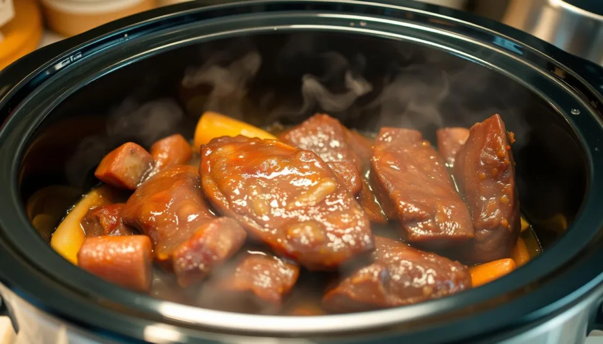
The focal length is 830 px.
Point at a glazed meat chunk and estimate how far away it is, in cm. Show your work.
Position in the image: (285, 199)
Opposite edges: (202, 147), (368, 250)
Size in pixels = sqrt((368 - 202)^2 + (250 - 147)^2) = 195 px
Physical size ≈ 9.5 cm
Distance = focal length * physical size / size in pixels = 830 * 9.5 / 195 = 40.4 cm
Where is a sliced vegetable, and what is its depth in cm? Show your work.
Position in the image: (224, 129)
Opposite edges: (196, 127), (275, 137)
Size in pixels = sqrt((275 - 196)^2 + (137 - 127)^2) = 80 px
Physical size ≈ 4.9 cm
Distance = focal length * physical size / size in pixels = 830 * 4.9 / 80 = 50.8 cm
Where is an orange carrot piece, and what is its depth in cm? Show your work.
Position in the image: (491, 271)
Opposite edges: (471, 278), (514, 262)
Size in pixels = sqrt((514 - 471)^2 + (278 - 262)^2) = 46 px
Physical size ≈ 2.4 cm
Distance = focal length * physical size / size in pixels = 830 * 2.4 / 46 = 43.3 cm
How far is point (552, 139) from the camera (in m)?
0.451
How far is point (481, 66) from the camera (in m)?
0.476
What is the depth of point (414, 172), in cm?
45.8
